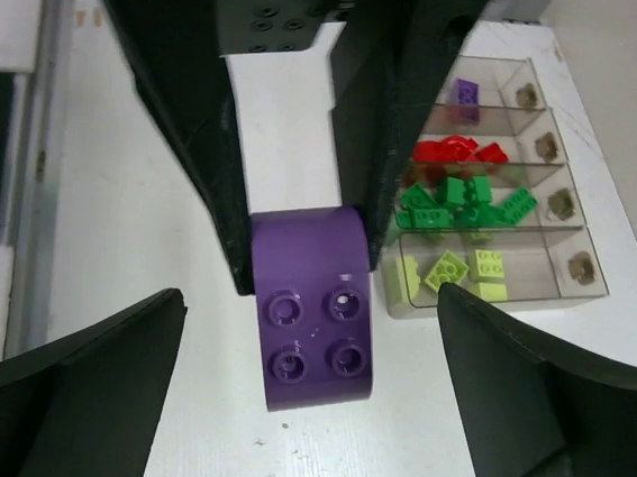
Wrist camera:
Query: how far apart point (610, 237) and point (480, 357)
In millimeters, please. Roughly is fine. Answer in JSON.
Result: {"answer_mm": 573}
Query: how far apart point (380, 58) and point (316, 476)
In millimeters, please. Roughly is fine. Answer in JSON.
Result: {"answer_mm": 396}
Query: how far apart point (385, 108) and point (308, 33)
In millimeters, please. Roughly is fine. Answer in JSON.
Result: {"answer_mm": 55}
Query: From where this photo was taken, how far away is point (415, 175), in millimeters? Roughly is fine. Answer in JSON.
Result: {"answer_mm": 506}
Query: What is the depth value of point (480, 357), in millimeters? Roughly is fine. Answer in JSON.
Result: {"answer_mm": 109}
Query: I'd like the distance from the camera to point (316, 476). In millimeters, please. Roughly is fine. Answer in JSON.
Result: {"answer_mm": 401}
